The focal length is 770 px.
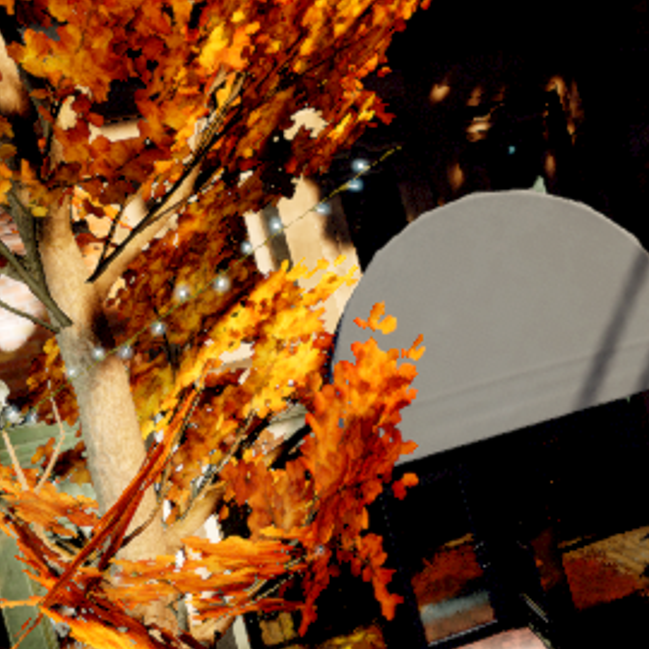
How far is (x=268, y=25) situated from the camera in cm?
383

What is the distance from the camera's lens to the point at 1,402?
7.23 m

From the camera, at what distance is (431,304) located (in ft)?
13.2

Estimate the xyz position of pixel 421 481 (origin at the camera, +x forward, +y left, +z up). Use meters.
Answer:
(9.26, -1.25, -1.93)

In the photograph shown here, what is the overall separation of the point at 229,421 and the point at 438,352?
132 centimetres

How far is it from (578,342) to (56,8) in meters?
2.80

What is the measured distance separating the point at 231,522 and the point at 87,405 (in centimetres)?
387

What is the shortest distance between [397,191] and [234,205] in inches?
143

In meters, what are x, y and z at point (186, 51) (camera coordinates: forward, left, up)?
(3.54, 0.55, 1.17)

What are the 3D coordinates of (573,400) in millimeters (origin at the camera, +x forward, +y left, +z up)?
(3970, -1361, -411)

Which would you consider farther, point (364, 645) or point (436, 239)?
point (364, 645)

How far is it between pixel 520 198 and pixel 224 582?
8.16ft

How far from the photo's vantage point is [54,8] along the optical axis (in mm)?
3238

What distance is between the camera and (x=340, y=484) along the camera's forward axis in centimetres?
318

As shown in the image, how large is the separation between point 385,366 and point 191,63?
5.33ft

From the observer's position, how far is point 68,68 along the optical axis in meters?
3.38

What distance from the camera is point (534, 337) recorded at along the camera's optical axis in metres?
4.00

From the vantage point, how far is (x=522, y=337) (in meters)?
4.00

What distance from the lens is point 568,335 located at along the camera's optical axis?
401cm
